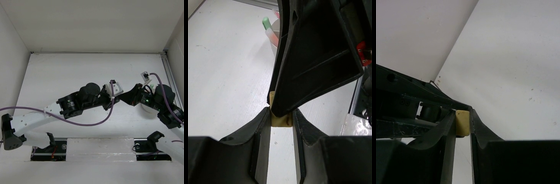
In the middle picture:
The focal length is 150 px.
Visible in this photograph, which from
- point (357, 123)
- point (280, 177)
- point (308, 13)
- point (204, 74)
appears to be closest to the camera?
point (308, 13)

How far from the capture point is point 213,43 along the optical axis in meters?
0.574

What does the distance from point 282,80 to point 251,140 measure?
0.056m

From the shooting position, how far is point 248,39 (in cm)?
56.6

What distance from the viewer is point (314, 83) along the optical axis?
4.60 inches

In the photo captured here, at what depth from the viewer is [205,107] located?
0.475 meters

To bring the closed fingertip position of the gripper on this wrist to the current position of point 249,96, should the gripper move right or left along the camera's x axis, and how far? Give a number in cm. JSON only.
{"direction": "left", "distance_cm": 9.7}

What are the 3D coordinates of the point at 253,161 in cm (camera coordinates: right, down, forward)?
(-1.3, 3.4, 7.4)

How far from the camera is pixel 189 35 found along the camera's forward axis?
0.604m

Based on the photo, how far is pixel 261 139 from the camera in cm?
9.0

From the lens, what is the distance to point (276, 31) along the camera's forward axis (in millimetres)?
435

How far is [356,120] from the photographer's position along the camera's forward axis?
0.410 m

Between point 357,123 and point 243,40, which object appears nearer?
point 357,123

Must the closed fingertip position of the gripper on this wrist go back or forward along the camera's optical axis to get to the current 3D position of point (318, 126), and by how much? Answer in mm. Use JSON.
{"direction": "forward", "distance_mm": 269}

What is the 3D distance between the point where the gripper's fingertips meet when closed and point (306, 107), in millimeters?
304

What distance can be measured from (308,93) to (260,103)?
0.353m

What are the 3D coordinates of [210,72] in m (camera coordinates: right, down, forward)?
(-0.237, -0.067, 0.525)

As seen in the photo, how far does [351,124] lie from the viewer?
408mm

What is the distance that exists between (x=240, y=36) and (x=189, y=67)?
0.212 m

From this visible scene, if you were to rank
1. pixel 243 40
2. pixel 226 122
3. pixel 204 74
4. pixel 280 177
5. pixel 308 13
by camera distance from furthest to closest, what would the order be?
pixel 243 40
pixel 204 74
pixel 226 122
pixel 280 177
pixel 308 13

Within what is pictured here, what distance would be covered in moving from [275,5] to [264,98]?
41.8 cm

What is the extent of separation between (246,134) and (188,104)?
19.10 inches

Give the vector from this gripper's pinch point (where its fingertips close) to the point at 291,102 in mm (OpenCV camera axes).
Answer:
(7, -10, -26)

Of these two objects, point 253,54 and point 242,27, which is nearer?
point 253,54

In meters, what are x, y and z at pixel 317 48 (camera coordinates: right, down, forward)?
(0.027, -0.031, 0.107)

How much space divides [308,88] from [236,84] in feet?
1.352

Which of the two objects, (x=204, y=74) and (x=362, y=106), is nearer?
(x=362, y=106)
